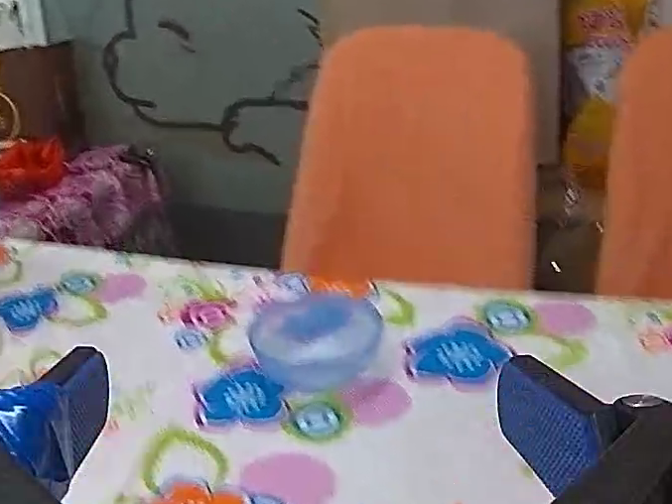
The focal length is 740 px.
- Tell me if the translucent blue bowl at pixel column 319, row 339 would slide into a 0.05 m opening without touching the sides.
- Nope
